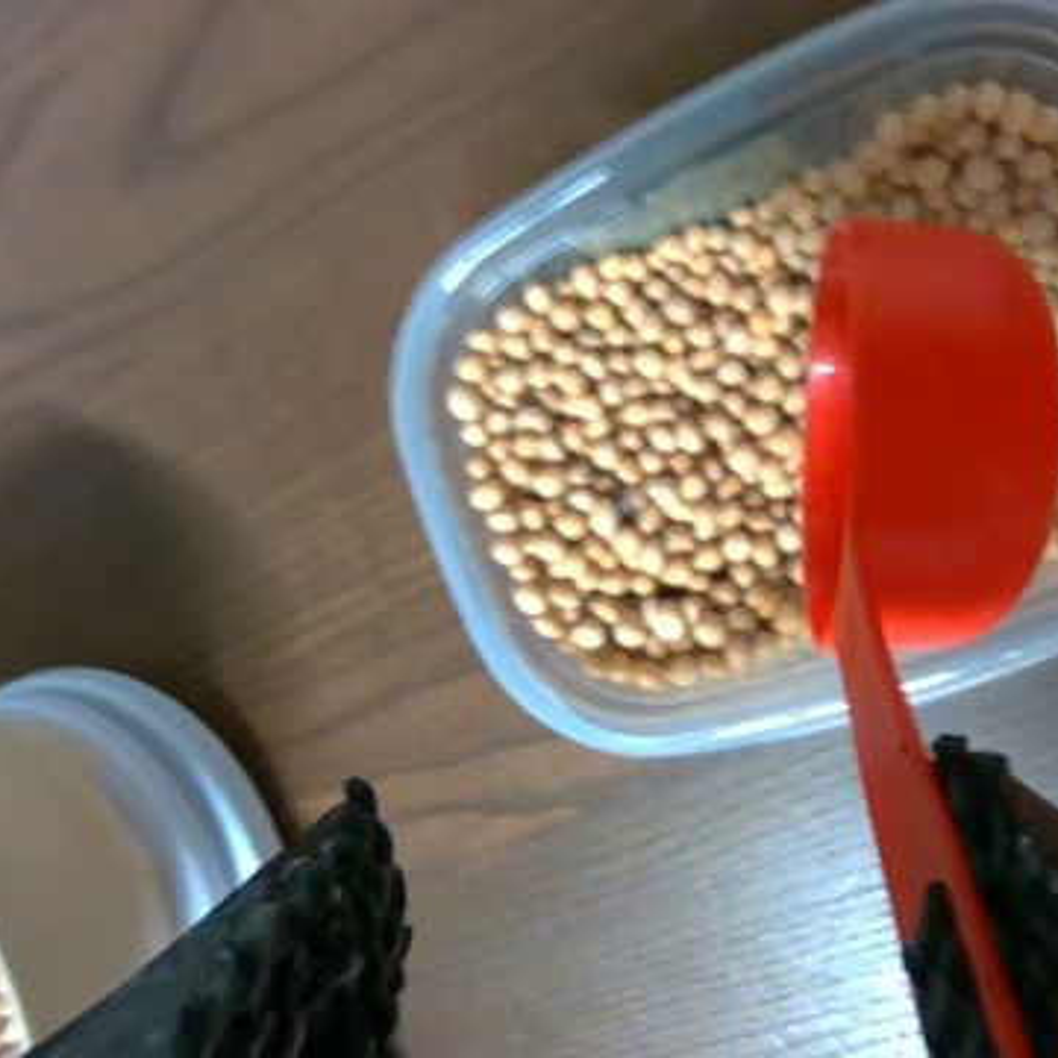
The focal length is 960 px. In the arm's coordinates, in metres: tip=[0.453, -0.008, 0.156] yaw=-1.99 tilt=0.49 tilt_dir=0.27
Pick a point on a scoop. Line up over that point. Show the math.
Scoop: pixel (936, 395)
Spot straight below the gripper: (802, 673)
Offset right in the picture ≈ 0.026 m
Offset up in the picture ≈ 0.052 m
Picture right, in the arm's axes = (cos(yaw), sin(yaw)) = (cos(-1.99), sin(-1.99)) = (-0.407, -0.913)
Picture up, in the arm's axes = (-sin(yaw), cos(yaw)) = (0.913, -0.407)
Move = offset right · picture right + offset up · picture up = 0.026 · (-0.407, -0.913) + 0.052 · (0.913, -0.407) = (0.037, -0.045) m
Goal = tip + move = (0.453, -0.008) + (0.037, -0.045) = (0.490, -0.053) m
Distance to move = √(0.037² + (-0.045)²) = 0.058 m
Lined up before the move (within 0.02 m)? 0.058 ≥ 0.02, so no
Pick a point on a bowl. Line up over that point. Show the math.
Bowl: pixel (786, 113)
Spot straight below the gripper: (802, 673)
Offset right in the picture ≈ -0.004 m
Offset up in the picture ≈ 0.109 m
Picture right, in the arm's axes = (cos(yaw), sin(yaw)) = (cos(-1.99), sin(-1.99)) = (-0.407, -0.913)
Picture up, in the arm's axes = (-sin(yaw), cos(yaw)) = (0.913, -0.407)
Move = offset right · picture right + offset up · picture up = -0.004 · (-0.407, -0.913) + 0.109 · (0.913, -0.407) = (0.101, -0.041) m
Goal = tip + move = (0.453, -0.008) + (0.101, -0.041) = (0.554, -0.049) m
Distance to move = √(0.101² + (-0.041)²) = 0.109 m
Lined up before the move (within 0.02 m)? 0.109 ≥ 0.02, so no
